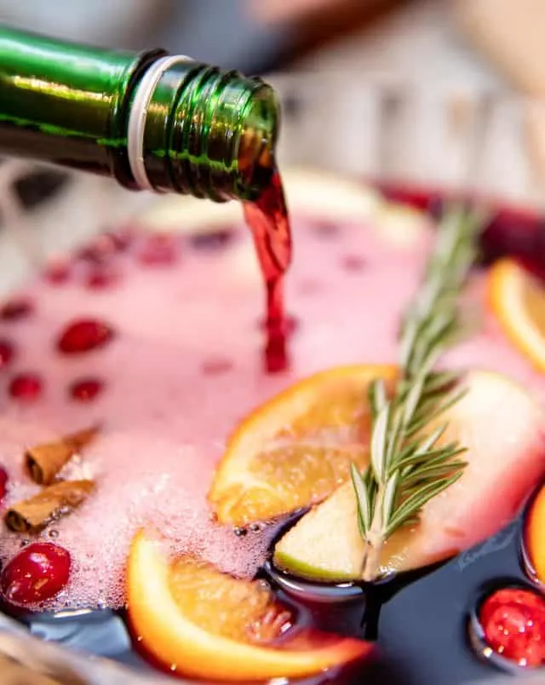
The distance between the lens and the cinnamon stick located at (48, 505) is 30 cm.
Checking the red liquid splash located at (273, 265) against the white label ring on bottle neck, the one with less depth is the white label ring on bottle neck.
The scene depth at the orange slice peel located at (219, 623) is 28 cm.
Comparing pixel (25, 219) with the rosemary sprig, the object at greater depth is pixel (25, 219).
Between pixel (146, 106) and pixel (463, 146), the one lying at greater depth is pixel (463, 146).
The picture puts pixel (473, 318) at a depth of 36 cm.
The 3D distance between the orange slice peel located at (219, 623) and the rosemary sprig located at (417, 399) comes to 7 cm.
